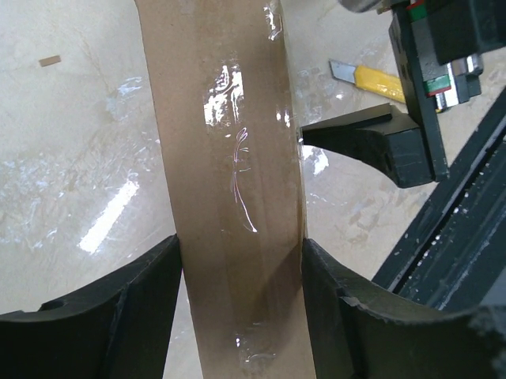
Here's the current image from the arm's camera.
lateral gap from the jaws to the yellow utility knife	13.3 centimeters right
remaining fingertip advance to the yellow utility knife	23.7 centimeters
